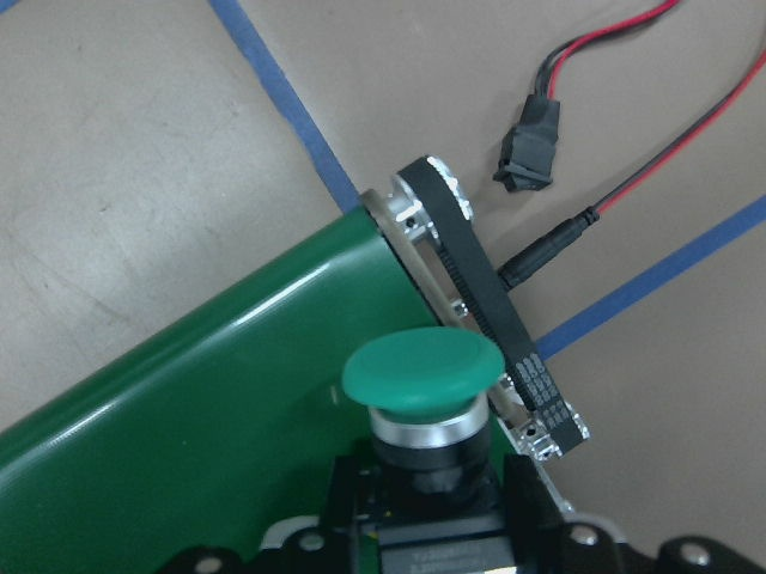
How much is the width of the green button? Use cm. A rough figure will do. approx. 4cm
